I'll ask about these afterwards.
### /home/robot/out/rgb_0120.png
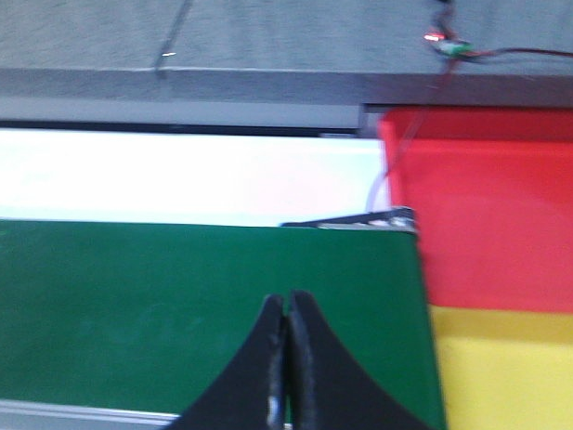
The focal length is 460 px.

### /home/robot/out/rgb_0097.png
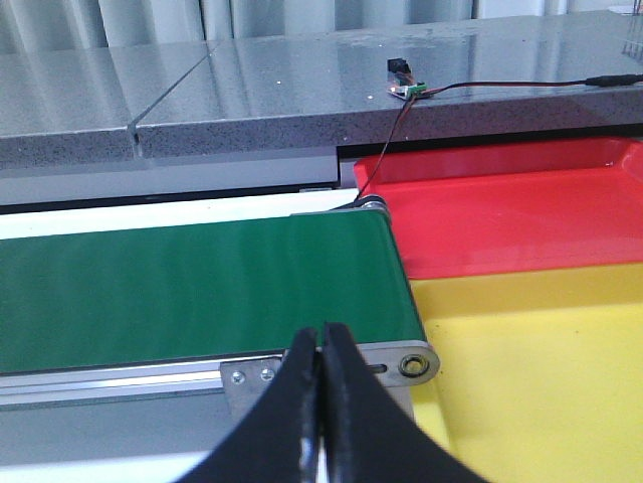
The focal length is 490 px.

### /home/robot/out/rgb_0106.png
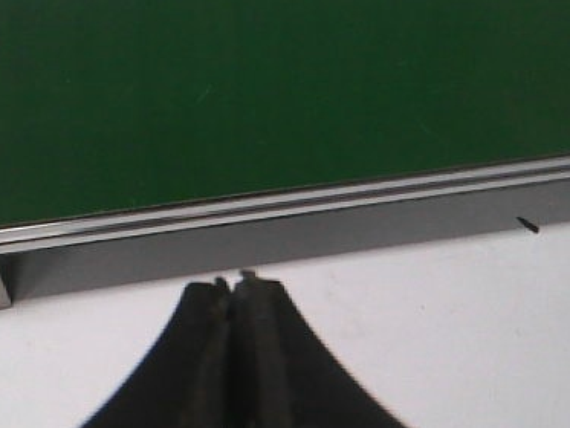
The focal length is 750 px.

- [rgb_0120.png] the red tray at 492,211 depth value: 46.6 centimeters
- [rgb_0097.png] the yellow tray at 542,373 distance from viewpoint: 31.9 centimeters
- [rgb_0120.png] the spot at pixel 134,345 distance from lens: 31.2 centimeters
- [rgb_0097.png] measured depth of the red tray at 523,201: 52.8 centimeters
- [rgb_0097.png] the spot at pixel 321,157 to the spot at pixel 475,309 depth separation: 20.9 centimeters
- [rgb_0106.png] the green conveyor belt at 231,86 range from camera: 36.7 centimeters
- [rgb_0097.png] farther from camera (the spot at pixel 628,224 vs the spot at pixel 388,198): the spot at pixel 388,198
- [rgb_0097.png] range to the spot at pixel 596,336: 34.3 centimeters
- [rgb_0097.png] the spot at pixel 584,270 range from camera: 36.3 centimeters
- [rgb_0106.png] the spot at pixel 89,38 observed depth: 37.2 centimeters
